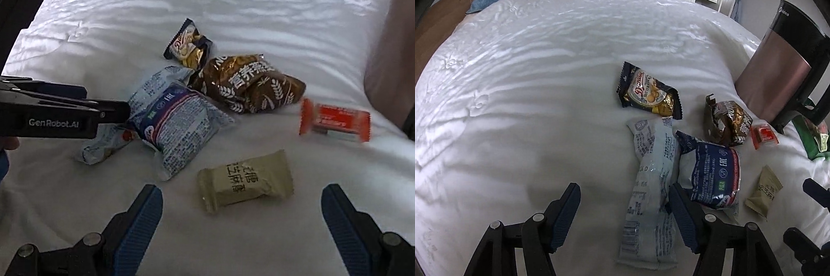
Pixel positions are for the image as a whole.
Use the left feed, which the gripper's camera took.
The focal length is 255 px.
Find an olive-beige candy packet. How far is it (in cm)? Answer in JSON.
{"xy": [245, 180], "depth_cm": 16.1}
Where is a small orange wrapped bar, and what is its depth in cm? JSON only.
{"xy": [334, 120], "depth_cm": 19.8}
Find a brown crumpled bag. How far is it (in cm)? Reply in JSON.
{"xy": [249, 85], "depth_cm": 20.3}
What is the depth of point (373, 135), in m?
0.193
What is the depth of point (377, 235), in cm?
7.1
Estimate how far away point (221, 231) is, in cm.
15.0
